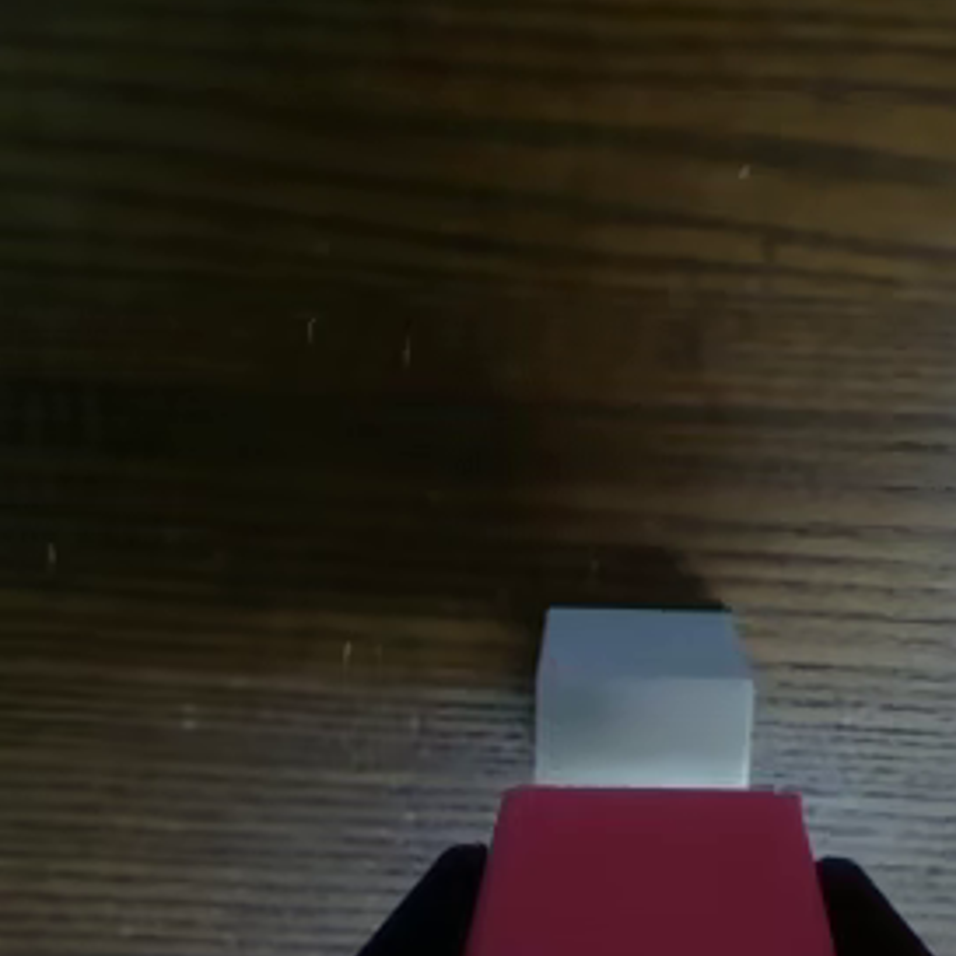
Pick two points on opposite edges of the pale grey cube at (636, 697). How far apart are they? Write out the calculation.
Actual span ~ 2.5 cm
Edge pixels: (537, 696), (754, 700)
Apparent span = sqrt((754 - 537)**2 + (700 - 696)**2) = 217 px
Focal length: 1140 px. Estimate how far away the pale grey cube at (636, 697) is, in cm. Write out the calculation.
Depth = focal length * actual span / apparent span = 1140 * 2.5 / 217 = 13.1 cm
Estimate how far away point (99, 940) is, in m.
0.167
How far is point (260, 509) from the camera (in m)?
0.154
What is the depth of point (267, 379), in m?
0.151
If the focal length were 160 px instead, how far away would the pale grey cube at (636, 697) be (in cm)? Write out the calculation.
Depth = focal length * actual span / apparent span = 160 * 2.5 / 217 = 1.8 cm
